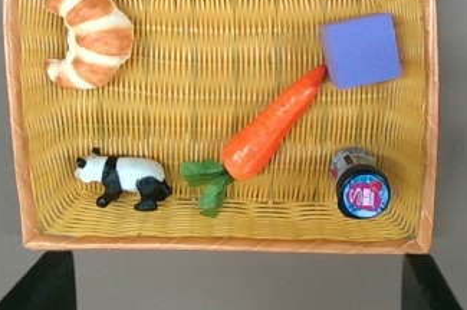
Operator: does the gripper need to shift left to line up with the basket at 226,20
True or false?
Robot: true
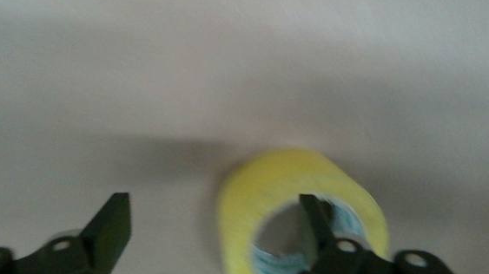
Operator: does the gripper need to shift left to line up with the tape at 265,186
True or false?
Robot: false
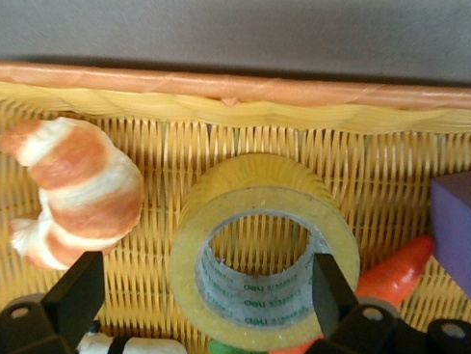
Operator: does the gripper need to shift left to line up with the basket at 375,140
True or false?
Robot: false
